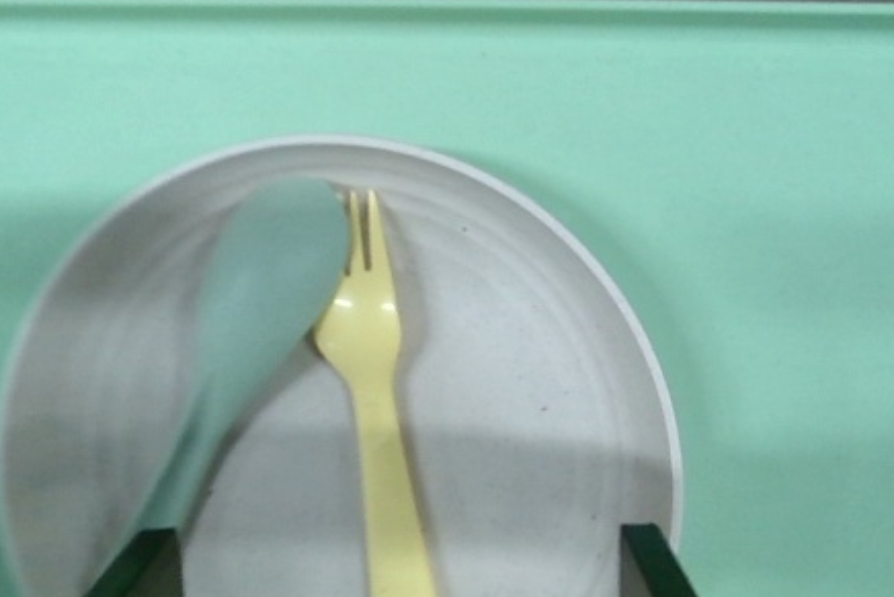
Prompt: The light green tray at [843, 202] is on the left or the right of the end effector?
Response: I'm going with right.

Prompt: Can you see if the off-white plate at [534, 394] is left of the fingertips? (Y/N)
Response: N

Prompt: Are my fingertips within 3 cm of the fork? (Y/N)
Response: N

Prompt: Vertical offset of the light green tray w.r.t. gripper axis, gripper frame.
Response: Approximately 6.7 cm up.

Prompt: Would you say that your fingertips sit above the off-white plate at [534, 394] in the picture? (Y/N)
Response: N.

